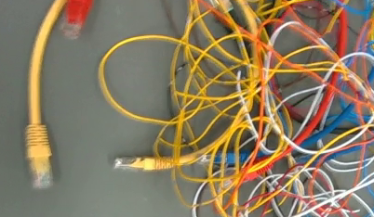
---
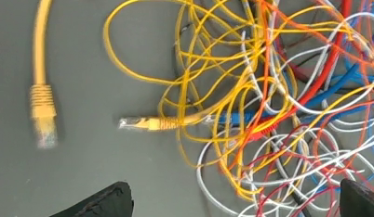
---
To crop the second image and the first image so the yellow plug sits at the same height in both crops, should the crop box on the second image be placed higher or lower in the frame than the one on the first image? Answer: Higher.
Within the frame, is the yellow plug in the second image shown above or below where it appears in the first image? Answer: Above.
